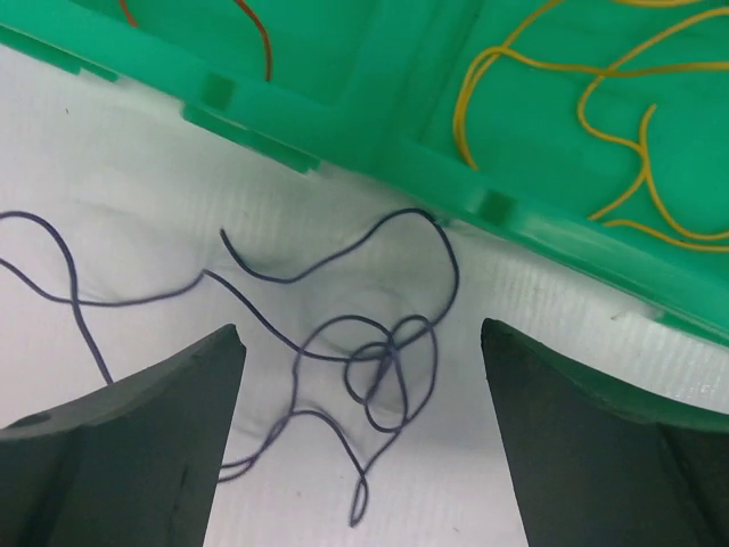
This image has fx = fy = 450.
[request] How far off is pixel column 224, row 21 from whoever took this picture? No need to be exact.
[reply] 17 centimetres.
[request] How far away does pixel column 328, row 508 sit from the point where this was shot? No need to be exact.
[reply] 19 centimetres.
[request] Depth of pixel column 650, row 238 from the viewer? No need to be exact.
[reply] 16 centimetres.
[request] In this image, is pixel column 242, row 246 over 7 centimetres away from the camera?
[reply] Yes.
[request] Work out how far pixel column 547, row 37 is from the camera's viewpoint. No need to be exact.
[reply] 16 centimetres.
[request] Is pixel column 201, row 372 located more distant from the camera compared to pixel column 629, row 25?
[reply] No.
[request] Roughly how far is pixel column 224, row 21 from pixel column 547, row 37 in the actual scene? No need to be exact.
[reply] 12 centimetres.
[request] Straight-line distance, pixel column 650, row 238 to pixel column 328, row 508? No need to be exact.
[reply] 17 centimetres.
